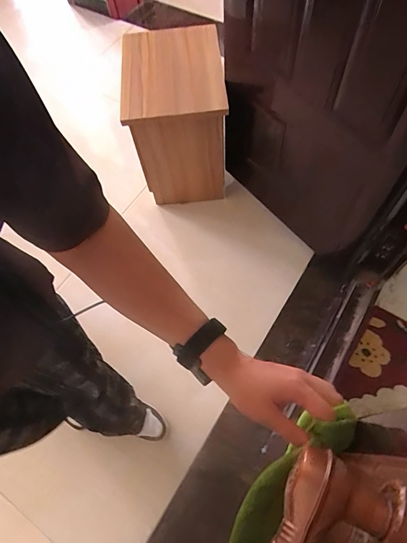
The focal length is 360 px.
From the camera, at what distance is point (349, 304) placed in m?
1.328

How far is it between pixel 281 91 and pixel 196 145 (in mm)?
377

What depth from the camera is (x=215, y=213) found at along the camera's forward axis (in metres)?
1.567

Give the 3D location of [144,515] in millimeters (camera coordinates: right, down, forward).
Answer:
(-178, 729, 1081)

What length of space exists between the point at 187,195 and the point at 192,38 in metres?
0.578

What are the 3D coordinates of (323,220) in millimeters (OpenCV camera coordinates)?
(458, -194, 1379)

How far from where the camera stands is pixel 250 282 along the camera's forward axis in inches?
59.20

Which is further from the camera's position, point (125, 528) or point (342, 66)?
point (125, 528)

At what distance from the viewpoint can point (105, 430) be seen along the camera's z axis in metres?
1.083

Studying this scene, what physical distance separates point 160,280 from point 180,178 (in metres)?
1.135

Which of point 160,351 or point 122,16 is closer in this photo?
point 160,351

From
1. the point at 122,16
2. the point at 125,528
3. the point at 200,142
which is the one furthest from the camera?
the point at 122,16

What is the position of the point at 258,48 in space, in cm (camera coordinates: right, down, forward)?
(16.5, -67.1, 108.7)

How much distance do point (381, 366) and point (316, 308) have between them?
0.295 meters

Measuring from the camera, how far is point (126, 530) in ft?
3.496

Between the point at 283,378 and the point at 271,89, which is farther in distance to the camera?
the point at 271,89

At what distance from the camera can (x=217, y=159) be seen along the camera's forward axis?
1422 millimetres

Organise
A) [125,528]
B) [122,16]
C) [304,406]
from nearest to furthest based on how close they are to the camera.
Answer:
1. [304,406]
2. [125,528]
3. [122,16]

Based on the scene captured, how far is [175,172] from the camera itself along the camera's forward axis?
144.2 cm

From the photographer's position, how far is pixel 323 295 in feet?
4.541

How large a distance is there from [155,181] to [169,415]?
2.904 ft

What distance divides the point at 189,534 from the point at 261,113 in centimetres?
132.9

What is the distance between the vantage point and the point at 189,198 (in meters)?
1.571
